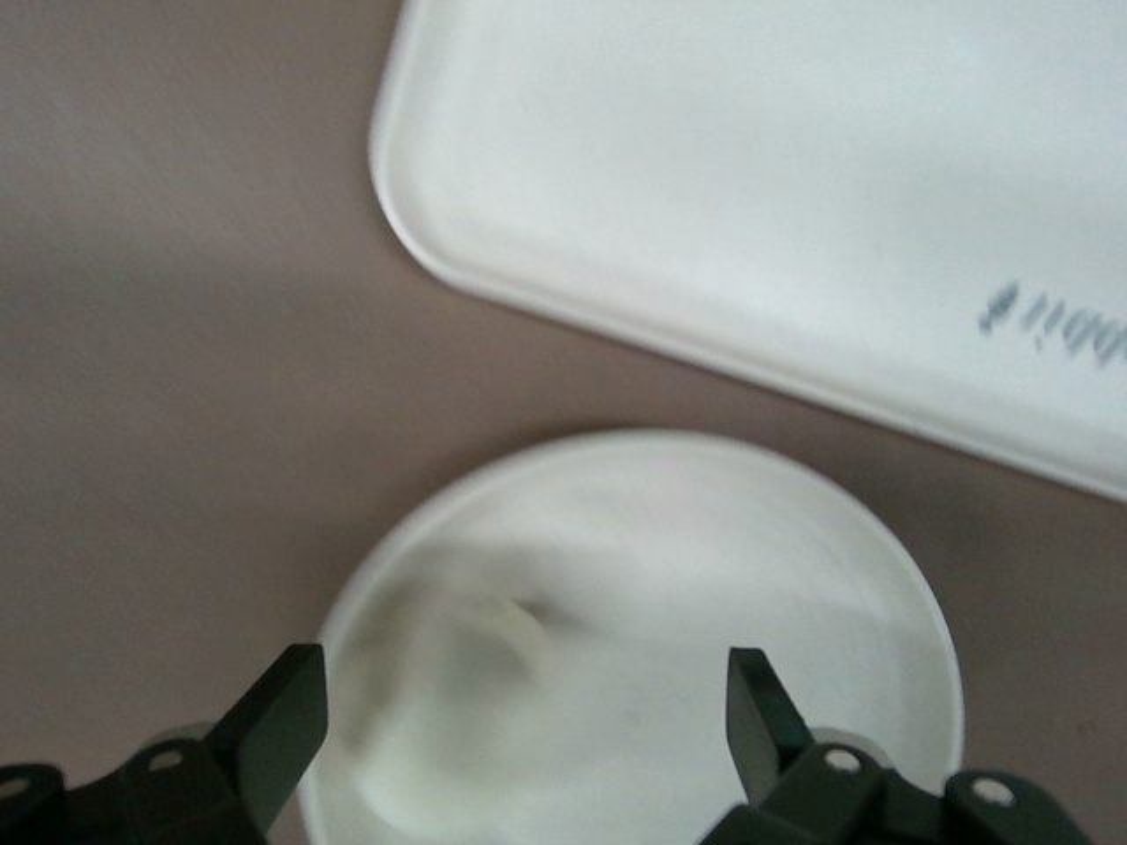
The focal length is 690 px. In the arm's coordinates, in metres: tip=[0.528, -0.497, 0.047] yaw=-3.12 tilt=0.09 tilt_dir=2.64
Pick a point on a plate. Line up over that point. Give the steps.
Plate: pixel (530, 641)
Where the gripper would land: (523, 617)
Gap right in the image ≈ 0.002 m
Gap up in the image ≈ -0.007 m
Image right, in the arm's axes = (cos(yaw), sin(yaw)) = (cos(-3.12), sin(-3.12)) = (-1.000, -0.022)
Image up, in the arm's axes = (-sin(yaw), cos(yaw)) = (0.022, -1.000)
Move = gap right * image right + gap up * image up = 0.002 * (-1.000, -0.022) + (-0.007) * (0.022, -1.000) = (-0.002, 0.007) m
Goal = tip + move = (0.528, -0.497) + (-0.002, 0.007) = (0.526, -0.490) m
Length of the move = sqrt((-0.002)^2 + 0.007^2) = 0.007 m
Lined up to begin with (within 0.02 m)? 0.007 < 0.02, so yes
